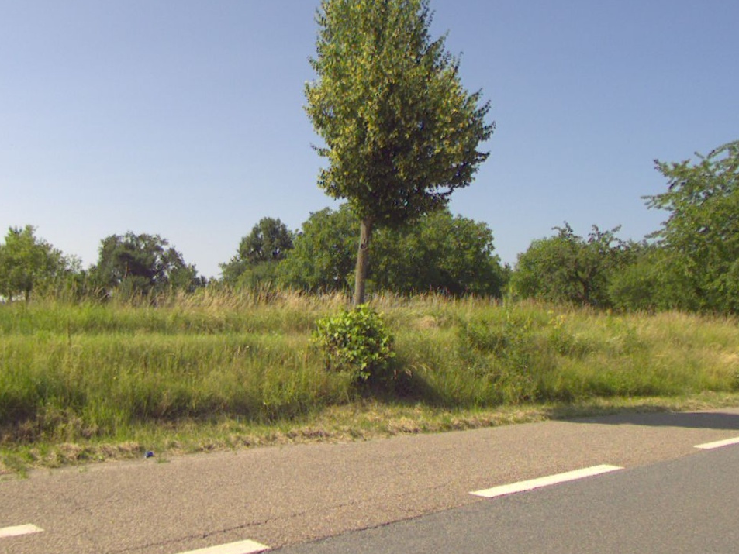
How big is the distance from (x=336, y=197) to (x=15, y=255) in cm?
3606

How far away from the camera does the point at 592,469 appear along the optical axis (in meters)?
9.48

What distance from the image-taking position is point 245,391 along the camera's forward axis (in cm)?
1297

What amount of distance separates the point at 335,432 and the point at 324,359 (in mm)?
3124

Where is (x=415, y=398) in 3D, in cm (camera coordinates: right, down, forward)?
(87, 234, 1575)

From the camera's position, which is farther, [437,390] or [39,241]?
[39,241]

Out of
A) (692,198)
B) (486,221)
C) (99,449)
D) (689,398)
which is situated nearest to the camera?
(99,449)

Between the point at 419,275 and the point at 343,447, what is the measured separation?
6570cm

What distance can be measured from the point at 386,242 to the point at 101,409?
191 ft

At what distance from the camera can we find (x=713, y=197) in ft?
119

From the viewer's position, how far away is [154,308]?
750 inches

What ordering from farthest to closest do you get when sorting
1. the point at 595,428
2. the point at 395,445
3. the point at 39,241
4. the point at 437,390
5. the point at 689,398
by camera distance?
1. the point at 39,241
2. the point at 689,398
3. the point at 437,390
4. the point at 595,428
5. the point at 395,445

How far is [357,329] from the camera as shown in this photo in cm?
1514

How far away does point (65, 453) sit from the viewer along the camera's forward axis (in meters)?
8.60

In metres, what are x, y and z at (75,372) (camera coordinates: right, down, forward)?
(-4.35, 1.35, 10.86)

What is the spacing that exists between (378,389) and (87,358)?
6087 millimetres

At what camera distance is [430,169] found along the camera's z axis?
1477 centimetres

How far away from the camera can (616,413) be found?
17041mm

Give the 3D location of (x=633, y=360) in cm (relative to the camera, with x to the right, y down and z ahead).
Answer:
(713, 227, 2299)

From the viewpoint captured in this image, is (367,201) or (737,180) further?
(737,180)

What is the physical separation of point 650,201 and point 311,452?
32351 millimetres

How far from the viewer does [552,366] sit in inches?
794
